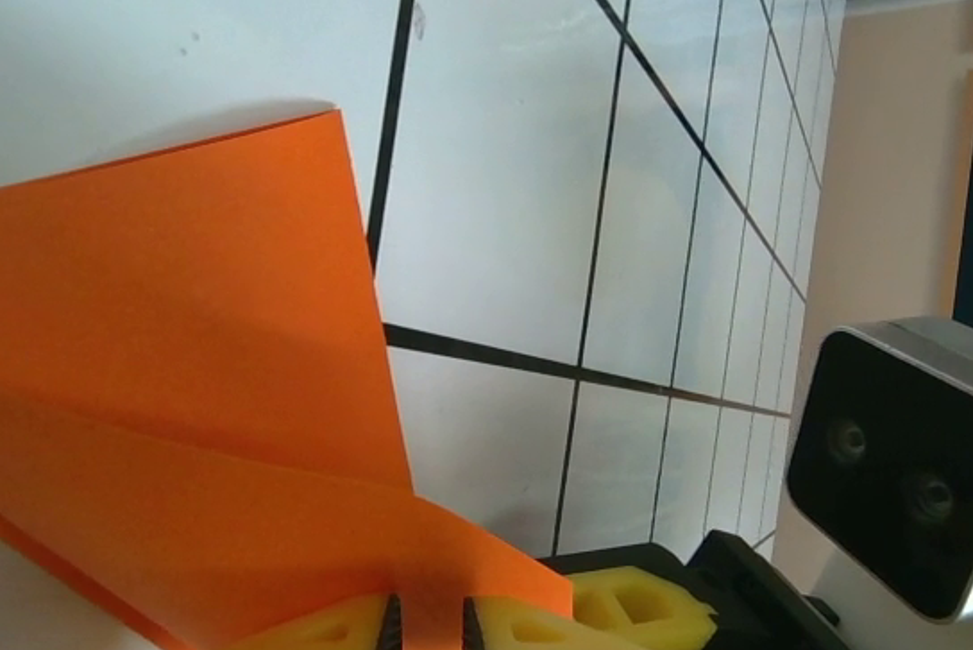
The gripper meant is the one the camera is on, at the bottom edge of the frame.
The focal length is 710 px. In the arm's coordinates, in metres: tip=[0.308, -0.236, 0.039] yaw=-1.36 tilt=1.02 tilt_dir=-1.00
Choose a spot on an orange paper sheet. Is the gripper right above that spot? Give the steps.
Orange paper sheet: at (126, 357)
Where the gripper would land: (433, 627)
Gap right in the picture ≈ -0.024 m
Gap up in the picture ≈ 0.037 m
Picture right, in the arm's axes = (cos(yaw), sin(yaw)) = (cos(-1.36), sin(-1.36)) = (0.209, -0.978)
Picture up, in the arm's axes = (-sin(yaw), cos(yaw)) = (0.978, 0.209)
Move = gap right · picture right + gap up · picture up = -0.024 · (0.209, -0.978) + 0.037 · (0.978, 0.209) = (0.031, 0.031) m
Target = tip + move = (0.308, -0.236) + (0.031, 0.031) = (0.339, -0.205) m
Length of the move = √(0.031² + 0.031²) = 0.044 m
Lined up (within 0.02 m)? 0.044 ≥ 0.02, so no
